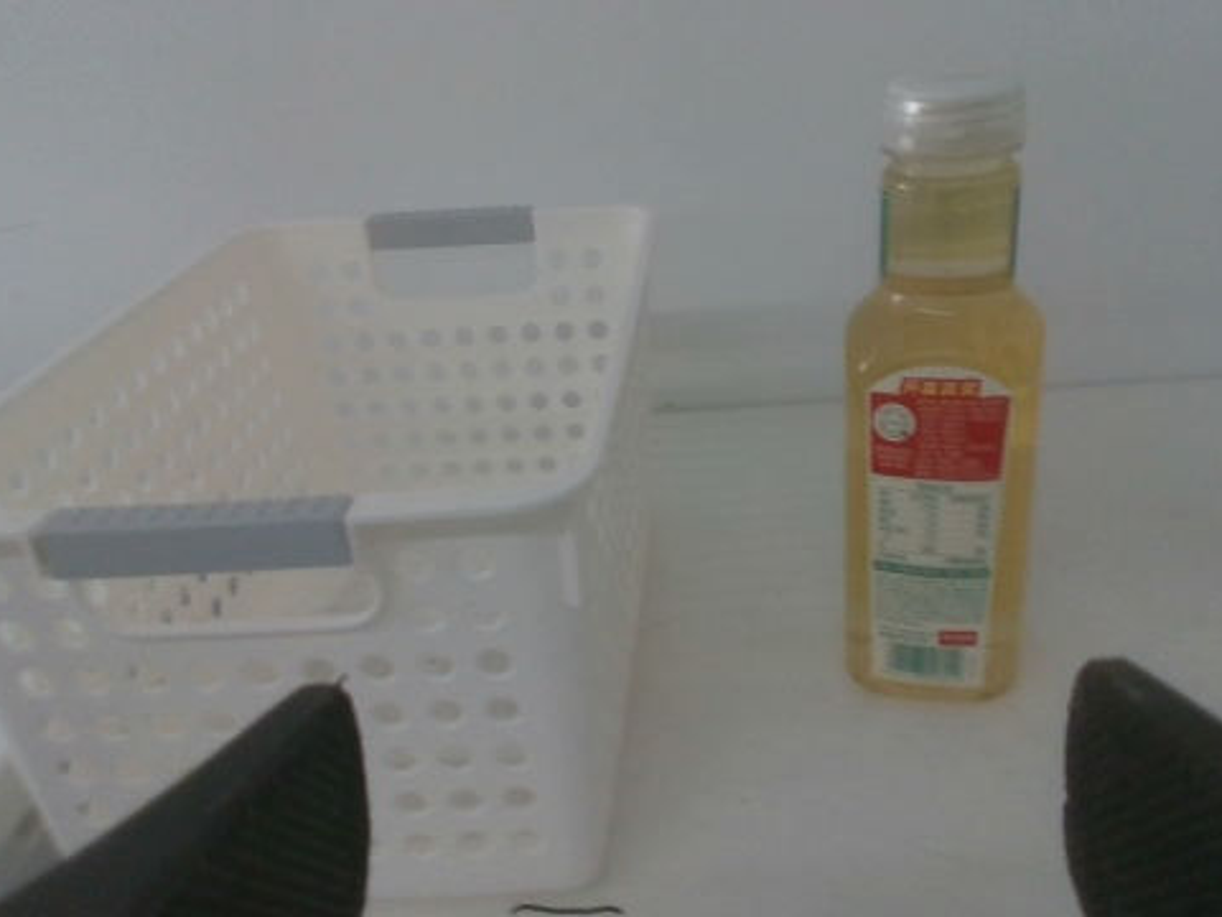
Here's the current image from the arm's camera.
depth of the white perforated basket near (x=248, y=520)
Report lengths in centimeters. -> 25.6
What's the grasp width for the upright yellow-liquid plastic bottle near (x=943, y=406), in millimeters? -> 56
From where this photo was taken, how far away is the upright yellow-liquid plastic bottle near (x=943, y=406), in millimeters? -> 341
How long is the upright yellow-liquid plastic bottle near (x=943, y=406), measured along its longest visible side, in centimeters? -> 20.3
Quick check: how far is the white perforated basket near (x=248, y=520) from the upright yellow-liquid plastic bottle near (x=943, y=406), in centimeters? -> 19.5
